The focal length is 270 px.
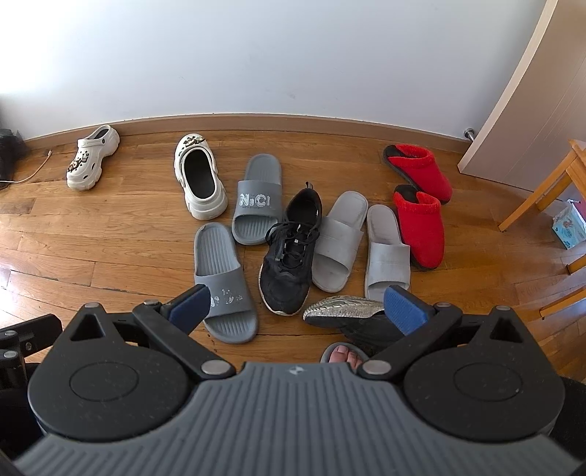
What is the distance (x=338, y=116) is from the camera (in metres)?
0.736

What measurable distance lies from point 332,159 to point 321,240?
11.22 inches

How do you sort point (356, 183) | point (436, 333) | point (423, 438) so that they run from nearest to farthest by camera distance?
point (423, 438)
point (436, 333)
point (356, 183)

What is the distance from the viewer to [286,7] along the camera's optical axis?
0.458 metres

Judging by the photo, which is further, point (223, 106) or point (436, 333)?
point (223, 106)

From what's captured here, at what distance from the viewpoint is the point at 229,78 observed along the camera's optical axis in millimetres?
625

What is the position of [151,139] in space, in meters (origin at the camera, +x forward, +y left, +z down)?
(0.694, 0.436, -0.270)

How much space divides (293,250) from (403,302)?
1.270 ft

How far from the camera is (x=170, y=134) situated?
70.8cm

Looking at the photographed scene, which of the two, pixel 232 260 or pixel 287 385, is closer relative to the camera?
pixel 287 385

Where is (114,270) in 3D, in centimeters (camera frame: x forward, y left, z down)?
(48.4, 39.5, 8.6)

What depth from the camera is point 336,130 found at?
2.522 ft

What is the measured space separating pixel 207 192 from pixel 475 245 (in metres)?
0.697

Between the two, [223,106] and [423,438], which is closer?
[423,438]

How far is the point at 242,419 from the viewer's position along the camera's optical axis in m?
0.041

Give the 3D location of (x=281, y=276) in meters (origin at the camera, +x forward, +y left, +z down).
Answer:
(0.474, 0.028, 0.082)

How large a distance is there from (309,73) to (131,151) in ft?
1.793

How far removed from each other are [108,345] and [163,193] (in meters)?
0.617

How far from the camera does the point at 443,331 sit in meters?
0.072

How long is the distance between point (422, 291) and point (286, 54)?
0.648 metres

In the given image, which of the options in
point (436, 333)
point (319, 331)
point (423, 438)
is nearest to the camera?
point (423, 438)

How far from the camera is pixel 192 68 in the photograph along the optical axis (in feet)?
1.917

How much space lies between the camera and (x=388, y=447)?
0.034m
